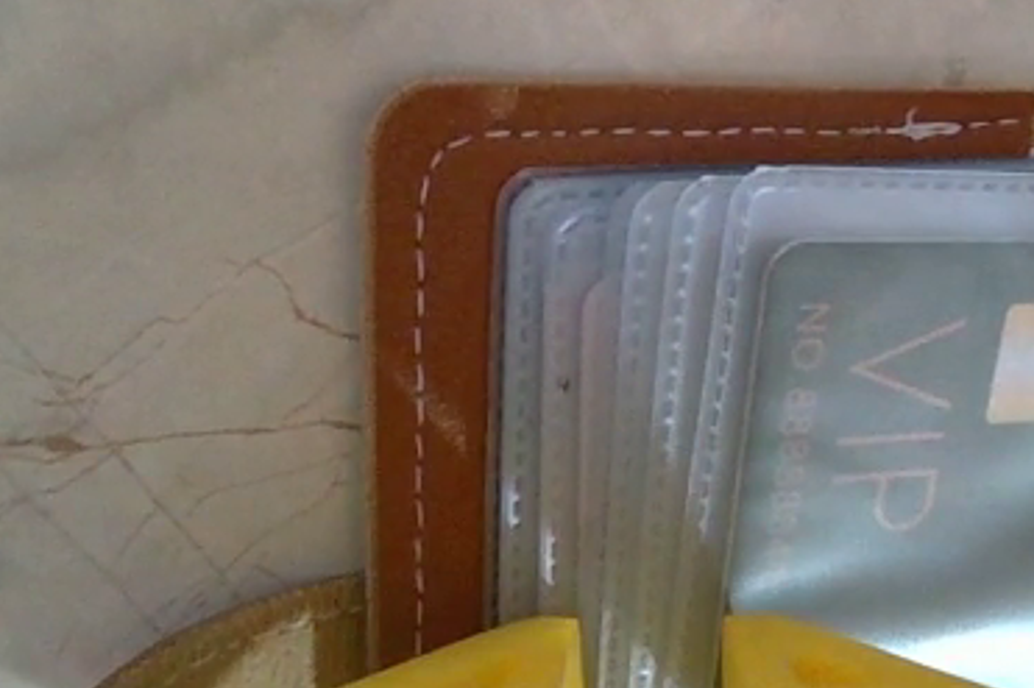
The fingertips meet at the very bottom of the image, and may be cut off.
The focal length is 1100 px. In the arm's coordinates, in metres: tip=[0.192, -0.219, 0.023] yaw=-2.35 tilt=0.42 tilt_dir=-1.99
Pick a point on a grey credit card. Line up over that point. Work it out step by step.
Grey credit card: at (1018, 421)
Spot straight below the gripper: (648, 670)
Offset right in the image ≈ 0.031 m
Offset up in the image ≈ 0.020 m
Image right, in the arm's axes = (cos(yaw), sin(yaw)) = (cos(-2.35), sin(-2.35)) = (-0.703, -0.711)
Image up, in the arm's axes = (-sin(yaw), cos(yaw)) = (0.711, -0.703)
Move = offset right × image right + offset up × image up = 0.031 × (-0.703, -0.711) + 0.020 × (0.711, -0.703) = (-0.008, -0.036) m
New position = tip + move = (0.192, -0.219) + (-0.008, -0.036) = (0.184, -0.255) m
Distance to move = √((-0.008)² + (-0.036)²) = 0.037 m
Lined up before the move (within 0.02 m)? 0.037 ≥ 0.02, so no
